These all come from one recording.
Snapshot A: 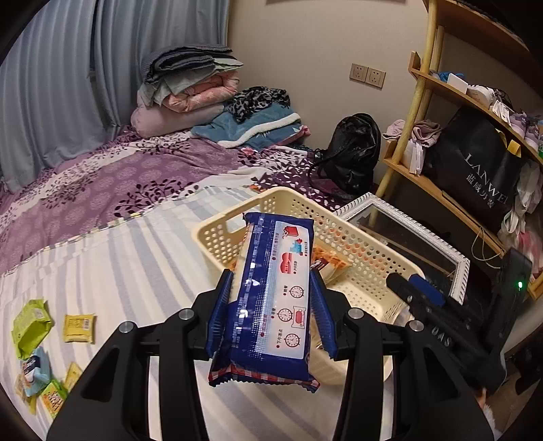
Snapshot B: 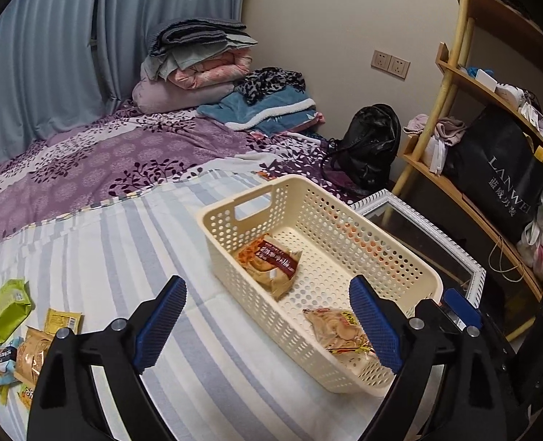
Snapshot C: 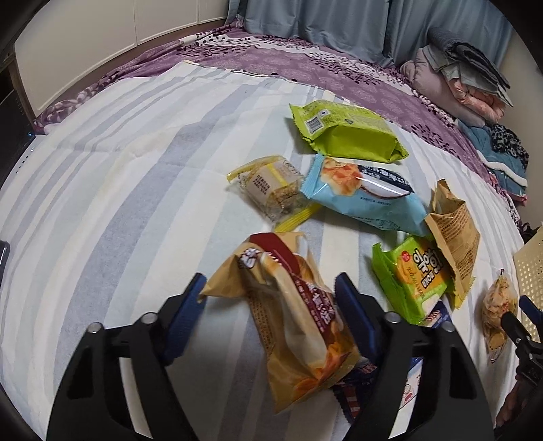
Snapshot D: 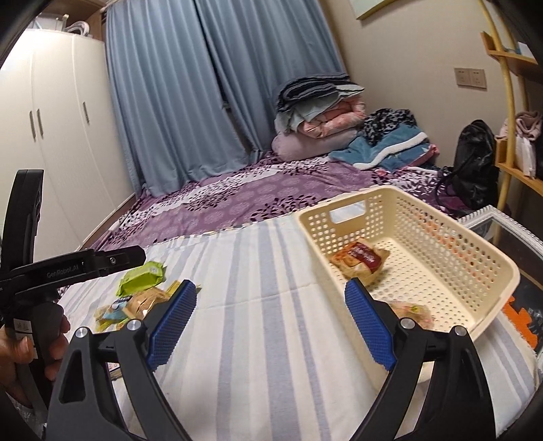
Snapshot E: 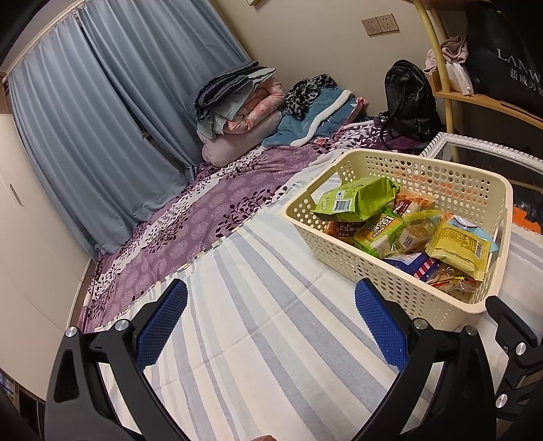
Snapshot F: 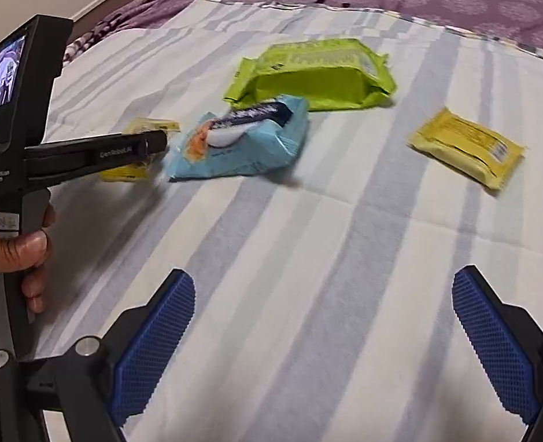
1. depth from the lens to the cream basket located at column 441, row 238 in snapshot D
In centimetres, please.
It's roughly 21.8 centimetres from the lens.
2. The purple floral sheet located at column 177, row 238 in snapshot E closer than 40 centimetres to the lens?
nope
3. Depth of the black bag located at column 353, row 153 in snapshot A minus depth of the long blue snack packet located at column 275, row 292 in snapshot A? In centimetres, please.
I'd say 58.7 centimetres.
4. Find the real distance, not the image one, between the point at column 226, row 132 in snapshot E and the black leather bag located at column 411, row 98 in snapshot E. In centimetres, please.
They're about 98.7 centimetres apart.
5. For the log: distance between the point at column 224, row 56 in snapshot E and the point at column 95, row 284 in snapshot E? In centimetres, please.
Best guess: 186.9 centimetres.
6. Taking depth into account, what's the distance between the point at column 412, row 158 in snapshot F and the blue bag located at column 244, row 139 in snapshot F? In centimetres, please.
About 11.8 centimetres.
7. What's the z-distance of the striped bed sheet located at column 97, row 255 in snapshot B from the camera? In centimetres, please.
I'd say 30.1 centimetres.
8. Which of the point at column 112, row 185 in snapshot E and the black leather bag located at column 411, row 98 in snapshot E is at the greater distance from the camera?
The point at column 112, row 185 in snapshot E is deeper.
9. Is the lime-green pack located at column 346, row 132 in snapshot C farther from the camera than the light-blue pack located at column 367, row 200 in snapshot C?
yep
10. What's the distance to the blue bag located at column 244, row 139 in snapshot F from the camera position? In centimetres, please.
23.4 centimetres from the camera.
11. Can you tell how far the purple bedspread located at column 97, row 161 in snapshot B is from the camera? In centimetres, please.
That's 62.4 centimetres.
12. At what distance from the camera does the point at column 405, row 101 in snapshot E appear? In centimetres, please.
52.8 centimetres, roughly.
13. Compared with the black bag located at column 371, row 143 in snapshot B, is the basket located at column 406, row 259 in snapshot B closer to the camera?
yep
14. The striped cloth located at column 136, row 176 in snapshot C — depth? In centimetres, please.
I'd estimate 15.6 centimetres.
